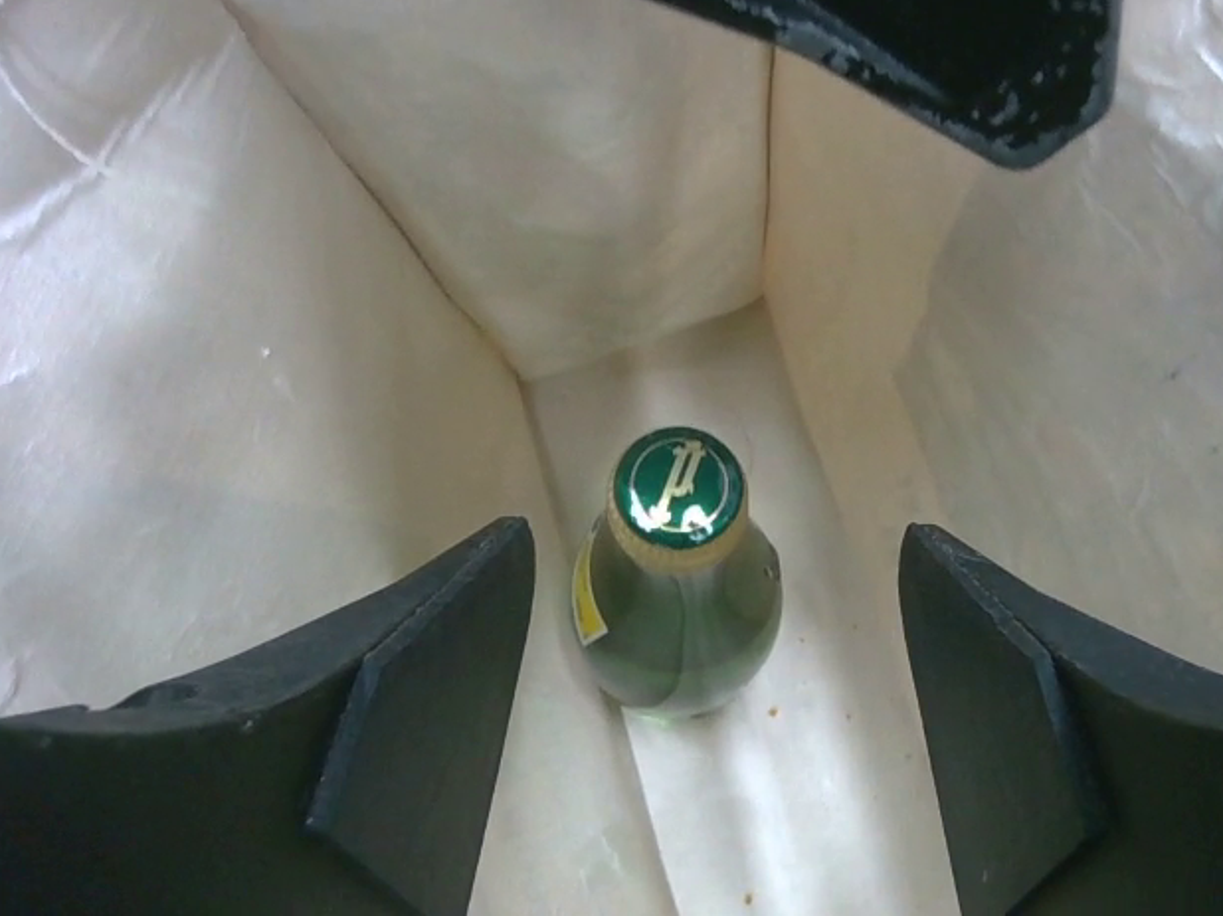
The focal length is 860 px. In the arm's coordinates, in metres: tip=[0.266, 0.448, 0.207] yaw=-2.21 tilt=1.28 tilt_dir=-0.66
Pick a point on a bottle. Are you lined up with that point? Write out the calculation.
Bottle: at (677, 560)
Spot straight below the gripper: (706, 577)
Error right in the image ~ -0.005 m
Error up in the image ~ 0.002 m
Image right, in the arm's axes = (cos(yaw), sin(yaw)) = (cos(-2.21), sin(-2.21)) = (-0.597, -0.803)
Image up, in the arm's axes = (-sin(yaw), cos(yaw)) = (0.803, -0.597)
Move = error right * image right + error up * image up = -0.005 * (-0.597, -0.803) + 0.002 * (0.803, -0.597) = (0.005, 0.003) m
Target = tip + move = (0.266, 0.448) + (0.005, 0.003) = (0.271, 0.451) m
Distance to move = sqrt(0.005**2 + 0.003**2) = 0.006 m
Lined up (within 0.02 m)? 0.006 < 0.02, so yes
